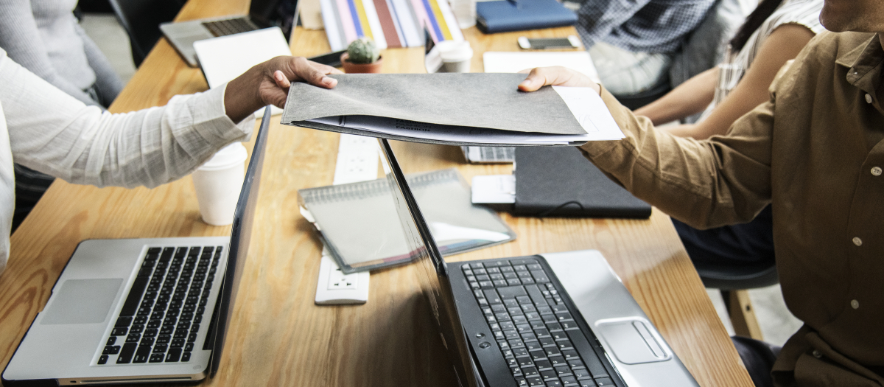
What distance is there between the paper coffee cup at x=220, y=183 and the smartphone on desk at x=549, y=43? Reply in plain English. The paper coffee cup at x=220, y=183 and the smartphone on desk at x=549, y=43 sit about 88.5 cm from each other.
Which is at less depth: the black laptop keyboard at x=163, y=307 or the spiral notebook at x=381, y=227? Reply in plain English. Of the black laptop keyboard at x=163, y=307 and the spiral notebook at x=381, y=227, the camera is closer to the black laptop keyboard.
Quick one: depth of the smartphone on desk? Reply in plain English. In camera coordinates, the smartphone on desk has a depth of 152.8 cm.
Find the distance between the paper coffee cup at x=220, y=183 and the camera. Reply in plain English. The distance between the lens and the paper coffee cup at x=220, y=183 is 90.2 cm.
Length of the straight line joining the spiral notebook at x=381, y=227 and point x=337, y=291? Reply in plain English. Going straight from the spiral notebook at x=381, y=227 to point x=337, y=291 covers 11.5 cm.
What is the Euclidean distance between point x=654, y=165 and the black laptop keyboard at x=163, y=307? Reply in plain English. As the crow flies, point x=654, y=165 to the black laptop keyboard at x=163, y=307 is 63.9 cm.
